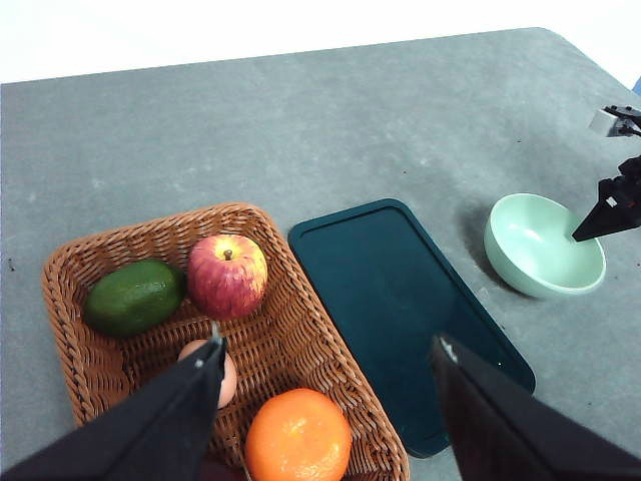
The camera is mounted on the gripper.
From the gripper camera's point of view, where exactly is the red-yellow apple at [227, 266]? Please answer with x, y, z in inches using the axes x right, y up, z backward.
(-3.5, -0.9, -15.1)
